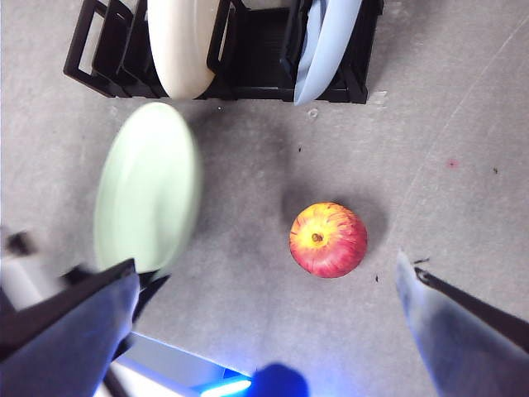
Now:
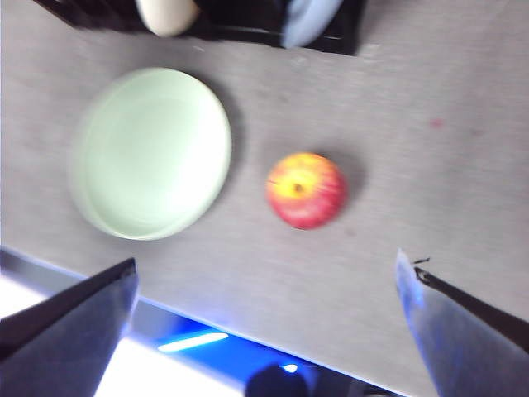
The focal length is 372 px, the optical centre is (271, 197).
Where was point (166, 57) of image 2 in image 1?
[189, 118]
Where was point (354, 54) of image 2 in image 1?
[363, 102]
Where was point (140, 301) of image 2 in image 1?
[174, 353]
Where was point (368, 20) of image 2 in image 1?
[374, 69]
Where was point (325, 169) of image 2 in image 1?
[341, 217]
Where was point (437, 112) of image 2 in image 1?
[451, 152]
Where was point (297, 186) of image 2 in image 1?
[315, 236]
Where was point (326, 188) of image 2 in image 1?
[343, 236]
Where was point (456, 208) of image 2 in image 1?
[481, 247]
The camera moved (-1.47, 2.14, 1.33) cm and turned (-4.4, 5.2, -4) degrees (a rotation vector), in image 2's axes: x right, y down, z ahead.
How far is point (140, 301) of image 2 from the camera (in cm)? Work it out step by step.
Same point in image 1: (174, 353)
Lens distortion: small
Corrected for the turn = (174, 353) rotated by (4.4, -5.2, 4) degrees = (130, 316)
Disparity in y = 316 - 301 = 15 px
Pixels from centre = 316 - 197 = 119 px
Depth = (focal length * move down - pixels from centre * move ahead) / disparity = (372 * 2.14 - 119 * 1.33) / 15 = (796.08 - 158.27) / 15 = 637.81 / 15 = 42.5 cm
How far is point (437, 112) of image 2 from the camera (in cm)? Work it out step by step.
Same point in image 1: (451, 152)
Lens distortion: small
Corrected for the turn = (451, 152) rotated by (4.4, -5.2, 4) degrees = (416, 136)
Disparity in y = 136 - 112 = 24 px
Pixels from centre = 136 - 197 = -61 px
Depth = (focal length * move down - pixels from centre * move ahead) / disparity = (372 * 2.14 - (-61) * 1.33) / 24 = (796.08 - (-81.13)) / 24 = 877.21 / 24 = 36.6 cm
